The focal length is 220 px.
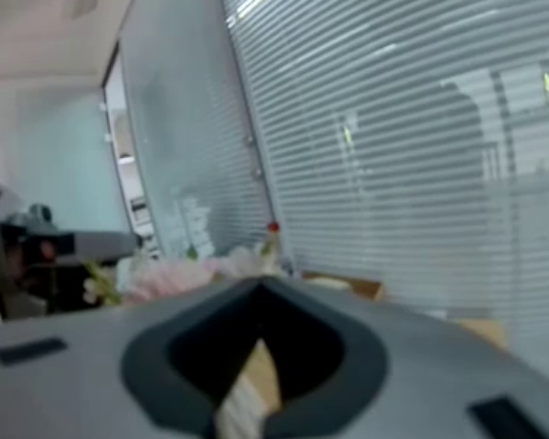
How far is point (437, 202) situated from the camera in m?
0.369

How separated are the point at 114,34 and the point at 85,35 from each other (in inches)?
40.94

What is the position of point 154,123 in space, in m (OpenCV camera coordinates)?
(-0.631, -0.484, 0.980)

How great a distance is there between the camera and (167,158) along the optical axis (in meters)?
0.985

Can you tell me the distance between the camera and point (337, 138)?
1.490 feet

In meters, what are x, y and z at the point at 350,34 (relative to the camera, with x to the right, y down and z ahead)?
(0.165, -0.367, 0.341)

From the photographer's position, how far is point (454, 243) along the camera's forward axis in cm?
37.0

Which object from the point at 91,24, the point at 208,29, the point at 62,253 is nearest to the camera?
the point at 62,253

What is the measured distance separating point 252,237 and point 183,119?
558 millimetres

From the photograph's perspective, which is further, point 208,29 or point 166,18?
point 166,18

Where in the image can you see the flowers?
(169, 272)

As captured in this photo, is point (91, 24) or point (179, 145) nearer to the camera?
point (179, 145)

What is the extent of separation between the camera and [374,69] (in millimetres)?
347

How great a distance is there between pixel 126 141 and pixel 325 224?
2.297 metres

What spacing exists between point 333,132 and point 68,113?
8.487 feet

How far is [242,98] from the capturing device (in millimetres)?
549

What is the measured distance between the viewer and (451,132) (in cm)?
31.0

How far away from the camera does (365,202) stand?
1.527ft
